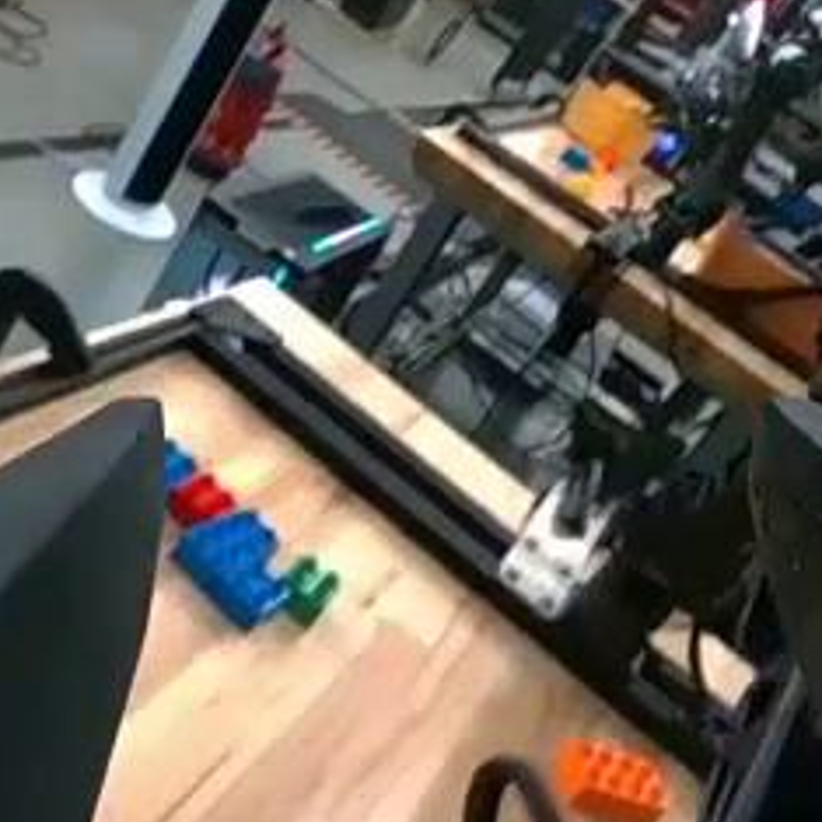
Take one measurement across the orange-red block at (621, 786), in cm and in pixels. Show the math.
Physical span ≈ 6.8 cm
Opposite edges: (559, 767), (666, 800)
Apparent span = √((666 − 559)² + (800 − 767)²) = 112 px
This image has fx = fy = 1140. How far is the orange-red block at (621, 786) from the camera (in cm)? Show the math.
Depth = focal length × physical span ÷ apparent span = 1140 × 6.8 ÷ 112 = 69.2 cm
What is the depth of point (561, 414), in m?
2.806
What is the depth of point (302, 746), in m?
0.586
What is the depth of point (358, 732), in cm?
61.3
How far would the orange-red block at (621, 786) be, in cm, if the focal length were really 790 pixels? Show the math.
Depth = focal length × physical span ÷ apparent span = 790 × 6.8 ÷ 112 = 48.0 cm
